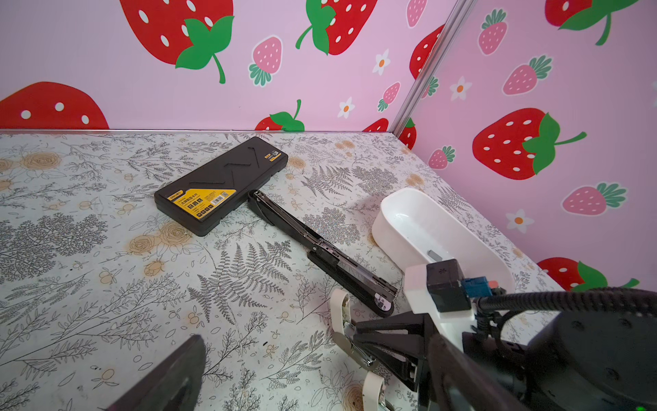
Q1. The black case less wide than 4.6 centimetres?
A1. No.

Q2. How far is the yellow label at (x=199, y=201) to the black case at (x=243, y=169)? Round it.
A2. About 11 centimetres.

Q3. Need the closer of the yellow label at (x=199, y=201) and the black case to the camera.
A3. The yellow label.

